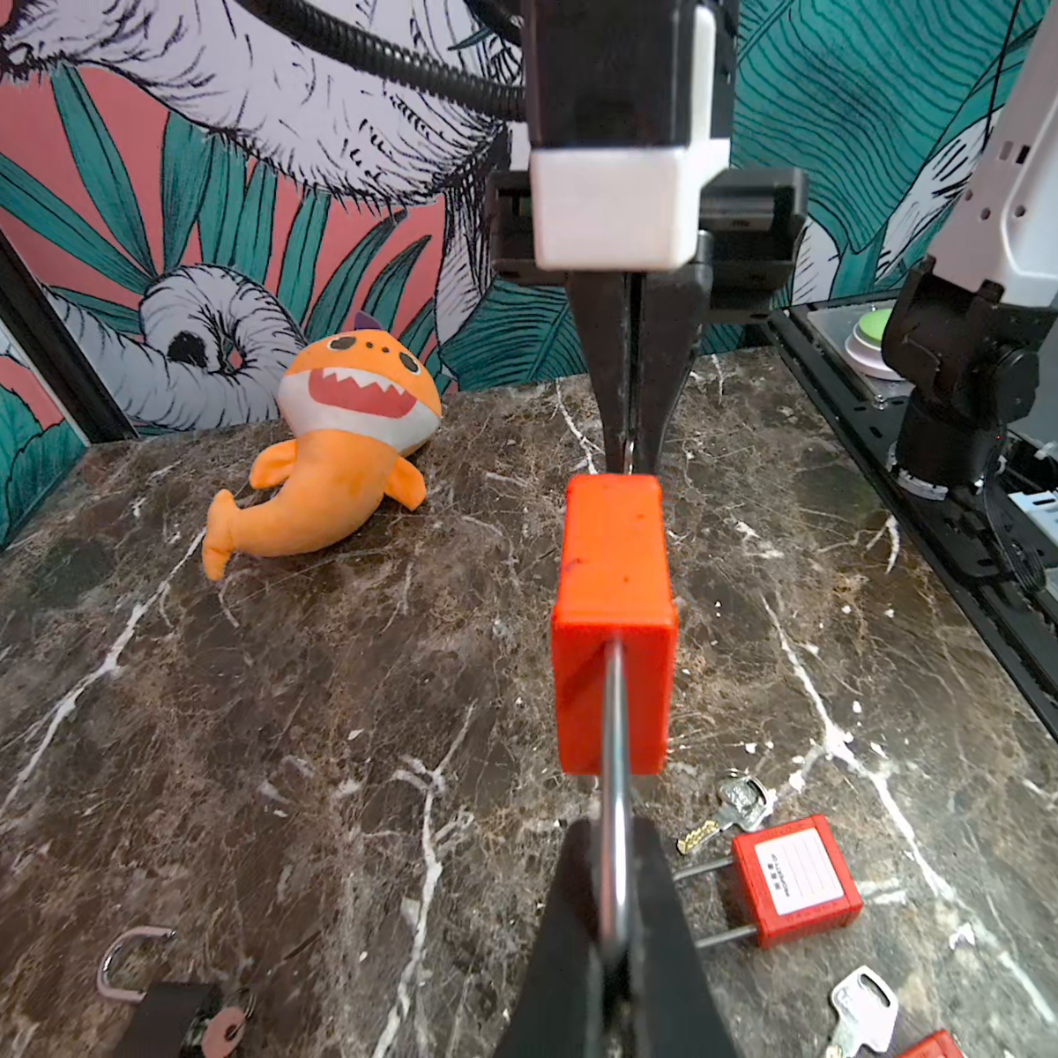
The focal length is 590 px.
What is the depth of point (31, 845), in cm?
31.5
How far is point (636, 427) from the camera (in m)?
0.201
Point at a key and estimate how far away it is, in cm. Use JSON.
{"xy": [746, 802], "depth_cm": 30.2}
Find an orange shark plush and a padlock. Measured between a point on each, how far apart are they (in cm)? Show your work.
Orange shark plush: pixel (358, 394), depth ≈ 46.7 cm
Padlock: pixel (187, 1023), depth ≈ 24.7 cm
Offset across the image ≈ 28.6 cm
Depth offset = 46.7 − 24.7 = 22.0 cm
Total distance = √(offset across the image² + depth offset²) = √(28.6² + 22.0²) = 36.1 cm
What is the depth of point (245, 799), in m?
0.324
